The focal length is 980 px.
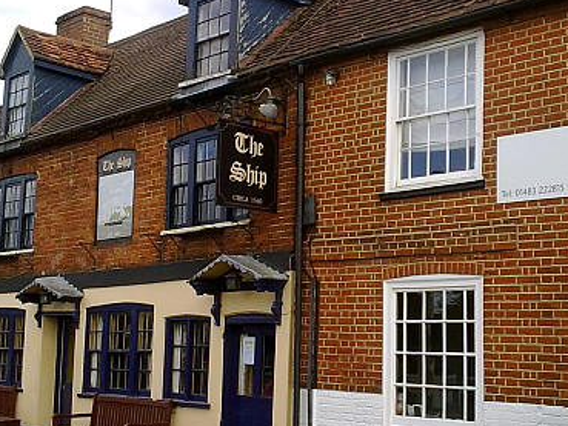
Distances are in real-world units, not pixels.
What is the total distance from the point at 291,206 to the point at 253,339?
201 centimetres

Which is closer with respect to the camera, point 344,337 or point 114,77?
point 344,337

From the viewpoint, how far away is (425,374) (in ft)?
37.1

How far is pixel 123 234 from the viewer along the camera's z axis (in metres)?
16.5

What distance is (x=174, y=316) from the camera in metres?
15.0

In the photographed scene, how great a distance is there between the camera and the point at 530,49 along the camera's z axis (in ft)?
35.1

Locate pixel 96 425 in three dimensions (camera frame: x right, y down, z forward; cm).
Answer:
(-306, 346, 1605)

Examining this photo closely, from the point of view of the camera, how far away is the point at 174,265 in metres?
15.2

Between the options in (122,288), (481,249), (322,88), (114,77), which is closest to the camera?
(481,249)

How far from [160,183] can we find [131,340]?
2.58 meters

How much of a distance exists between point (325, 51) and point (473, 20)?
2.25 m

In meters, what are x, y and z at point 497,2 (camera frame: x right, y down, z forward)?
(2.39, -2.35, 10.85)

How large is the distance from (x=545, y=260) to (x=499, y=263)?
1.91ft

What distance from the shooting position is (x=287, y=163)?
43.8 ft

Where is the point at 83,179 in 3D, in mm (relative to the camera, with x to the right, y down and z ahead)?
(-3593, -610, 17620)

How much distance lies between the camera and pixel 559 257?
1012 centimetres

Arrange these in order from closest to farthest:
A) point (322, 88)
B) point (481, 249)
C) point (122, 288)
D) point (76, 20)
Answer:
point (481, 249) → point (322, 88) → point (122, 288) → point (76, 20)

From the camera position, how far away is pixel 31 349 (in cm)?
1832

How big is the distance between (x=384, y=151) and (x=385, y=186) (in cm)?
45

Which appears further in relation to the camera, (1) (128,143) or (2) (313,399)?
(1) (128,143)

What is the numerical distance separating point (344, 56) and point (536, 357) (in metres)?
4.72

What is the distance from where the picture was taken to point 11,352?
19.0 metres
